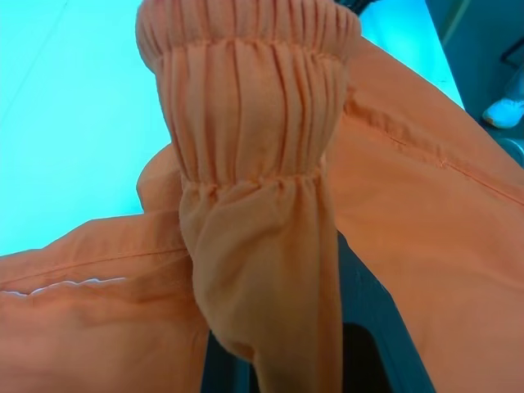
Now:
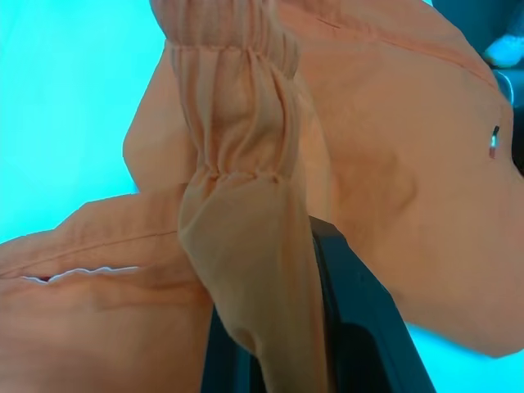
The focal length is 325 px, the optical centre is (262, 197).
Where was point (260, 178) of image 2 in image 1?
moved
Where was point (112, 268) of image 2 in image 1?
moved
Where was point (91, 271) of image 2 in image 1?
moved
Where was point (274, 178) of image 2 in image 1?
moved
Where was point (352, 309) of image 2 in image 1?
on the gripper
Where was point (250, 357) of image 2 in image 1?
on the gripper
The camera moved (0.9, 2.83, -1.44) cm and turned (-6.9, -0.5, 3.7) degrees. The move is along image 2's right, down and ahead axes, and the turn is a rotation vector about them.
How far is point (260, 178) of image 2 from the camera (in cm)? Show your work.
Match in image 1: it moved, so can't triangulate
Depth: about 6.5 cm
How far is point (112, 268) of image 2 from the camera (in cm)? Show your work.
Match in image 1: it moved, so can't triangulate
Depth: about 11.3 cm
